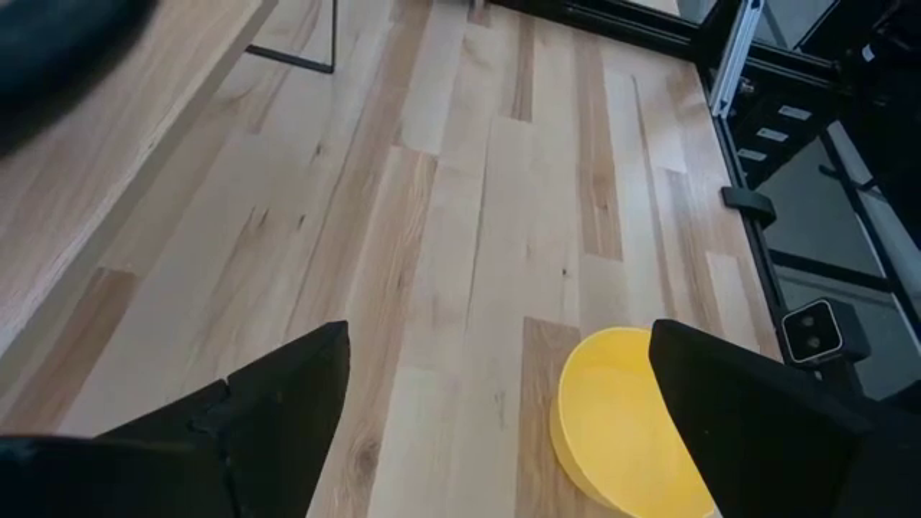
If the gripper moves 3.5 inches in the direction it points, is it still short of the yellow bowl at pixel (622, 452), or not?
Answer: Yes.
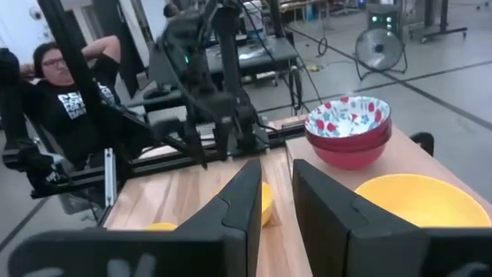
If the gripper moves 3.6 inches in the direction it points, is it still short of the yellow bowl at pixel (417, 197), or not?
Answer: Yes.
